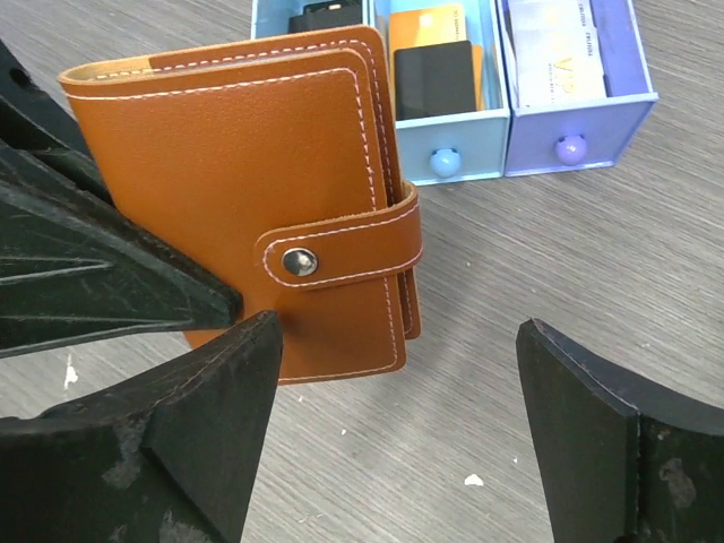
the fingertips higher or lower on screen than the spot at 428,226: lower
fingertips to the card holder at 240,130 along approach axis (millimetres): 17
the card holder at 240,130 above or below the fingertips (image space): above
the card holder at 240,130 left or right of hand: left
